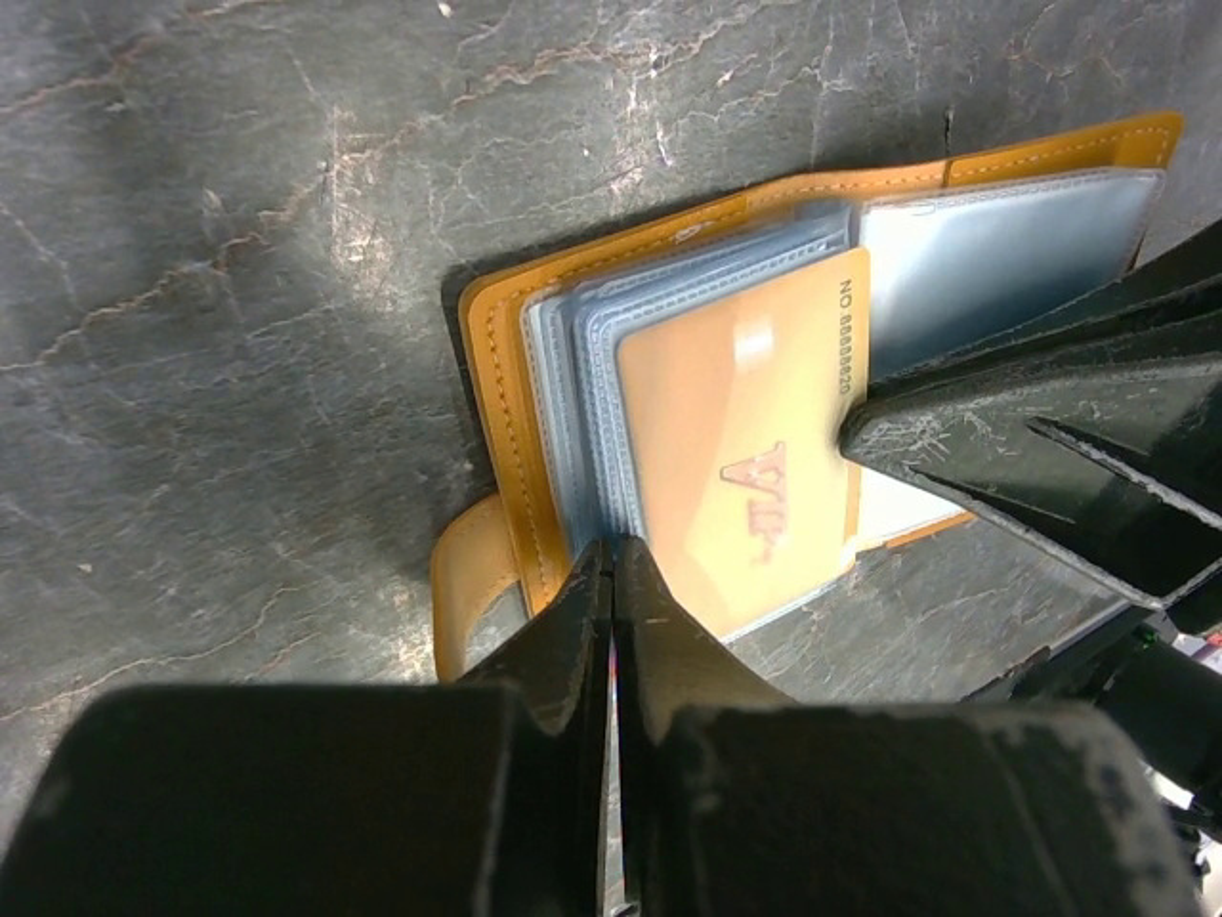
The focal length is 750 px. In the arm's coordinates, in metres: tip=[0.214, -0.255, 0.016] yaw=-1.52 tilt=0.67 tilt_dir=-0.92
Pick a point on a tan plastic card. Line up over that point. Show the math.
Tan plastic card: at (734, 449)
Going straight down, the gripper lands at: (584, 533)
Error right in the picture ≈ 0.024 m
Error up in the picture ≈ 0.021 m
Picture right, in the arm's axes = (cos(yaw), sin(yaw)) = (cos(-1.52), sin(-1.52)) = (0.051, -0.999)
Picture up, in the arm's axes = (-sin(yaw), cos(yaw)) = (0.999, 0.051)
Move = error right × picture right + error up × picture up = 0.024 × (0.051, -0.999) + 0.021 × (0.999, 0.051) = (0.022, -0.023) m
Target = tip + move = (0.214, -0.255) + (0.022, -0.023) = (0.236, -0.278) m
Distance to move = √(0.022² + (-0.023)²) = 0.032 m
Lined up before the move (within 0.02 m)? 0.032 ≥ 0.02, so no
